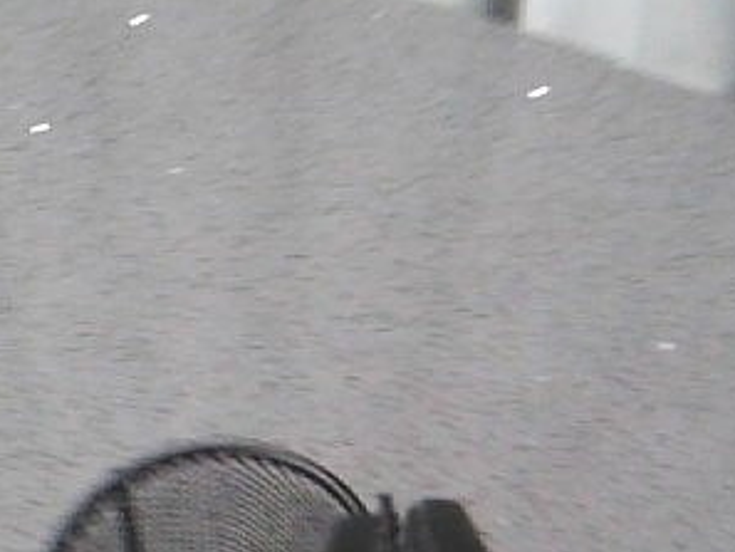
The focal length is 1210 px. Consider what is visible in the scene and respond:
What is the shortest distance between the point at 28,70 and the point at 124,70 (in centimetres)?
4.8

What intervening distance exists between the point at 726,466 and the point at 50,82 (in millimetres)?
377

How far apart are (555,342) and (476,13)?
24.9cm

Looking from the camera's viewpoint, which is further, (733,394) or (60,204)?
(60,204)

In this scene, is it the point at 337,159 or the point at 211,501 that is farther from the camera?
the point at 337,159

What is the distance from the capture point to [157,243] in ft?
1.766

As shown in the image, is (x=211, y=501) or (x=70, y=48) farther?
(x=70, y=48)

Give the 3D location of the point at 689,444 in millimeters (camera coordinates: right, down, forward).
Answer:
(126, 66, 470)

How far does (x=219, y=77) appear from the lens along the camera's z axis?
0.629m

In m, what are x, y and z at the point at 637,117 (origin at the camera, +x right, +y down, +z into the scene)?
(0.139, -0.081, 0.618)

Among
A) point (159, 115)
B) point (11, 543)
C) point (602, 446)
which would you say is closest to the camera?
point (11, 543)

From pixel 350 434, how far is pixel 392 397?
0.025m

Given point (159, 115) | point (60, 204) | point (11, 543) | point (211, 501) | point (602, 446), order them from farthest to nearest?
point (159, 115) → point (60, 204) → point (602, 446) → point (11, 543) → point (211, 501)

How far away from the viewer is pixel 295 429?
46.7cm

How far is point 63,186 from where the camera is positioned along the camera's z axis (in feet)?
1.846

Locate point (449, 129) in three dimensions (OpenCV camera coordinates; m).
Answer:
(0.041, -0.073, 0.607)

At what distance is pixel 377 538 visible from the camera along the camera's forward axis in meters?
0.103

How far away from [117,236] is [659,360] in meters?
0.242

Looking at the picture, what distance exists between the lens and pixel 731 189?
1.910 ft

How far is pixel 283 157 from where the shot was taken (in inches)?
23.09

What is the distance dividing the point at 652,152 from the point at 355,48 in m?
0.169

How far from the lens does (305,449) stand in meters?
0.460

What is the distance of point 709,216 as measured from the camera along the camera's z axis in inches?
22.33
